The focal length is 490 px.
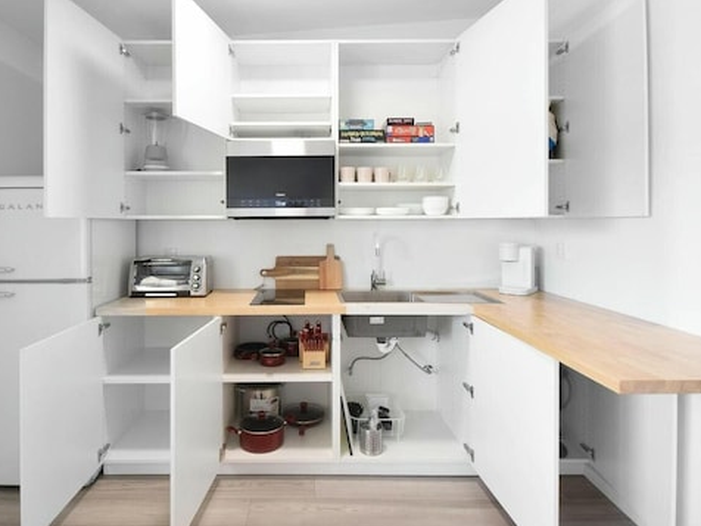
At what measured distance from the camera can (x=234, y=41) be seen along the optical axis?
2.57m

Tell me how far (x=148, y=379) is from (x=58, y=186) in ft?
3.06

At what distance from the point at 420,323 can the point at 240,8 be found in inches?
72.5

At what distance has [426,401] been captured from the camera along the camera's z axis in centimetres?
292

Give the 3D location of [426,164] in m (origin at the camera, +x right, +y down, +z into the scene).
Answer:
(0.45, -0.58, 2.90)

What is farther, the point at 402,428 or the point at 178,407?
the point at 402,428

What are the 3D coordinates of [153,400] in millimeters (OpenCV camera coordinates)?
(-1133, 795, 2946)

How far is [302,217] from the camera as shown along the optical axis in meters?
2.56

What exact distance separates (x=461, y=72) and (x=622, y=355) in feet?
5.41

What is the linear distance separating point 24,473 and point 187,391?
55 cm

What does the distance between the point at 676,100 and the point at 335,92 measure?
1.54 meters

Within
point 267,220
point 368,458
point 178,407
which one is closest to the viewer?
point 178,407

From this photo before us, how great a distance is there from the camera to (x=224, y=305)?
240cm

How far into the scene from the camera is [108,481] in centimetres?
243

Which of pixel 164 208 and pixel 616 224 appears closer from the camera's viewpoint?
pixel 616 224

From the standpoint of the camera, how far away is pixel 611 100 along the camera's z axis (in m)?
1.94

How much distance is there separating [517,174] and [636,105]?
50cm

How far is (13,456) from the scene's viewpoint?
2316mm

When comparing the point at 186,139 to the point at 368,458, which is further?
the point at 186,139

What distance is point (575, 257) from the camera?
2.35 m

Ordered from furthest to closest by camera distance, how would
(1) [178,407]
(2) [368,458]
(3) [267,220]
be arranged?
1. (3) [267,220]
2. (2) [368,458]
3. (1) [178,407]

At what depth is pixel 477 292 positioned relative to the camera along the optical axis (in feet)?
8.95

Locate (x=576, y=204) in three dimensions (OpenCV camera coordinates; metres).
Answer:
(1.03, -0.27, 2.18)
